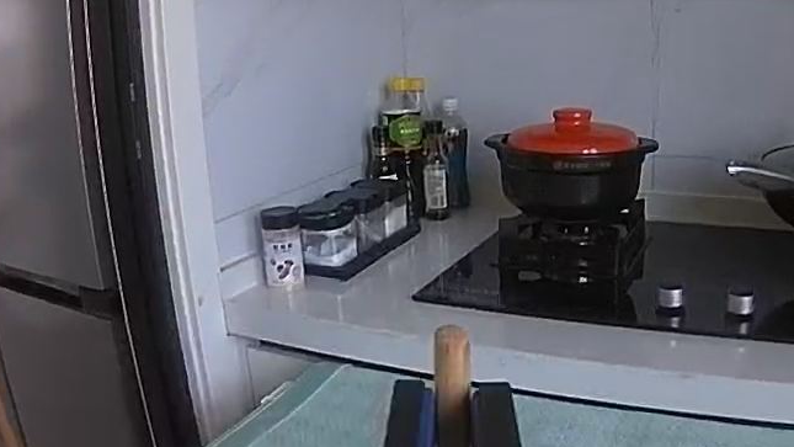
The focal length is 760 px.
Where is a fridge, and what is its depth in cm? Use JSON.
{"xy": [11, 123], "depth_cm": 107.8}
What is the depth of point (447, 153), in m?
1.362
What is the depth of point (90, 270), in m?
1.055
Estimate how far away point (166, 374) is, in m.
1.015
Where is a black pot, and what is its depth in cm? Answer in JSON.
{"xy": [544, 185], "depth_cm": 104.2}
